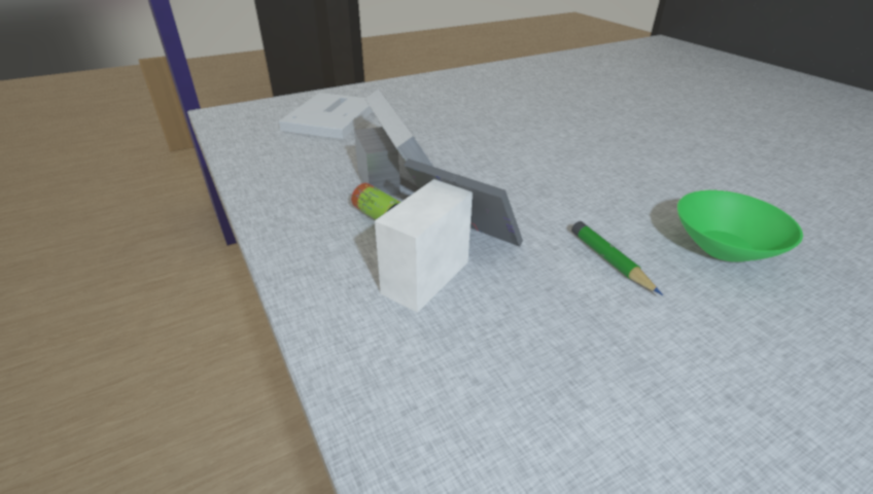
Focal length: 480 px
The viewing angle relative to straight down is 53 degrees.
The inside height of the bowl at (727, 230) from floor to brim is 1.4 inches.
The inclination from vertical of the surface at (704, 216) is 45 degrees.
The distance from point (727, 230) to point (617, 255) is 6.3 inches.
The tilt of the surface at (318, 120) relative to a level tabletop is 1 degree.
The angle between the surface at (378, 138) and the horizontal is 0 degrees.
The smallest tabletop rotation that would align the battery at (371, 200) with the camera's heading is 45 degrees.
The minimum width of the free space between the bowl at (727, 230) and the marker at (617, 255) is 2.7 inches.
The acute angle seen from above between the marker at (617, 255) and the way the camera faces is 26 degrees.
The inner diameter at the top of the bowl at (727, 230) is 4.5 inches.
